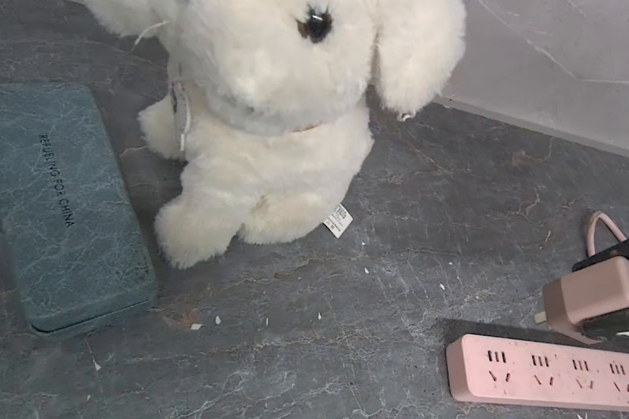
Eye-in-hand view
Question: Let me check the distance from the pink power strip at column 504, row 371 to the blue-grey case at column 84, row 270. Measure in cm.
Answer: About 29.1 cm apart.

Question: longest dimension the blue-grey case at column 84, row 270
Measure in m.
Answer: around 0.162 m

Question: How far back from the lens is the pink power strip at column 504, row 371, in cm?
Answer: I'd estimate 30.6 cm.

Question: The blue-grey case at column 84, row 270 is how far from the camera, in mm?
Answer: It's roughly 227 mm from the lens.

